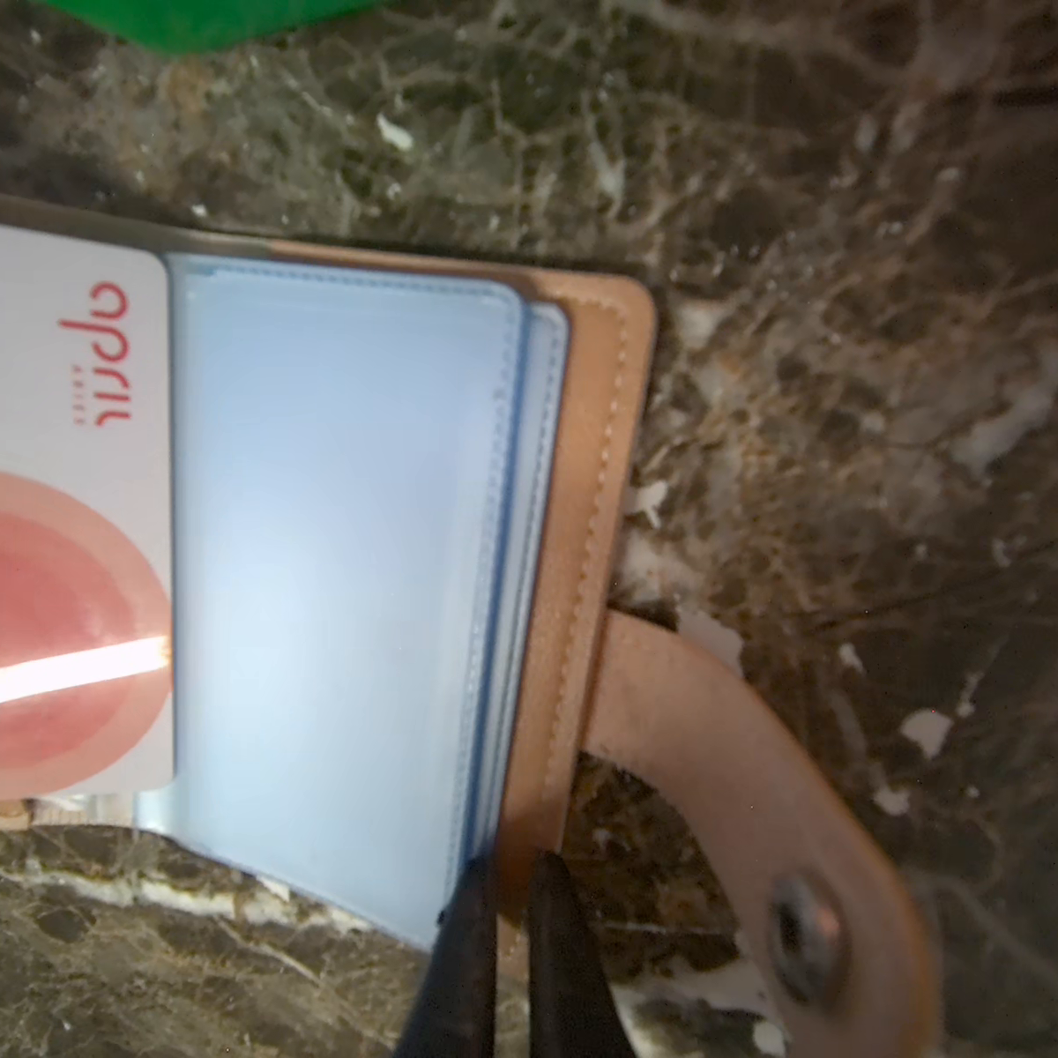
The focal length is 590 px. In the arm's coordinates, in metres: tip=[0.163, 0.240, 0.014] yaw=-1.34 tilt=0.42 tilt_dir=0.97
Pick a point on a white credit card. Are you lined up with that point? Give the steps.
White credit card: pixel (34, 430)
Where the gripper would land: (509, 883)
Offset right in the image ≈ -0.067 m
Offset up in the image ≈ 0.066 m
Image right, in the arm's axes = (cos(yaw), sin(yaw)) = (cos(-1.34), sin(-1.34)) = (0.229, -0.973)
Image up, in the arm's axes = (-sin(yaw), cos(yaw)) = (0.973, 0.229)
Move = offset right × image right + offset up × image up = -0.067 × (0.229, -0.973) + 0.066 × (0.973, 0.229) = (0.049, 0.080) m
Goal = tip + move = (0.163, 0.240) + (0.049, 0.080) = (0.212, 0.320) m
Distance to move = √(0.049² + 0.080²) = 0.094 m
Lined up (within 0.02 m)? 0.094 ≥ 0.02, so no
